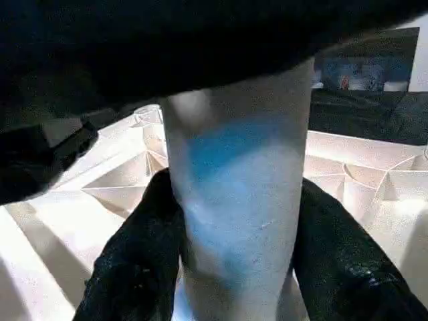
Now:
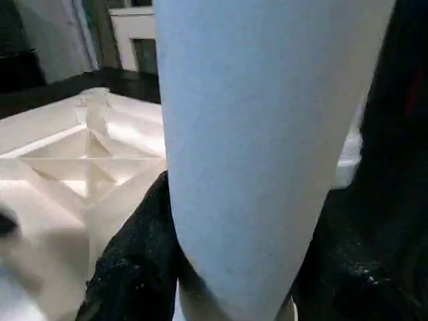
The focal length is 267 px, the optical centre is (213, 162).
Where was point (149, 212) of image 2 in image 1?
on the gripper
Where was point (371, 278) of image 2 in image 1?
on the gripper
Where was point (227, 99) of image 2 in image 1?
out of view
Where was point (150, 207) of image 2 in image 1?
on the gripper
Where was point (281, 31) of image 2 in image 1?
out of view
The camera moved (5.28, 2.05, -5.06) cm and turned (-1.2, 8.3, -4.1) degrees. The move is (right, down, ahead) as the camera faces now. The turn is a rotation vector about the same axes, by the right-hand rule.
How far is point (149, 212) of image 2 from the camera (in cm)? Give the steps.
Same point in image 1: it moves with the camera, so can't triangulate
Estimated depth ≈ 7.5 cm
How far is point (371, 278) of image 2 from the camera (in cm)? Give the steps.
Same point in image 1: it moves with the camera, so can't triangulate
Estimated depth ≈ 5.8 cm
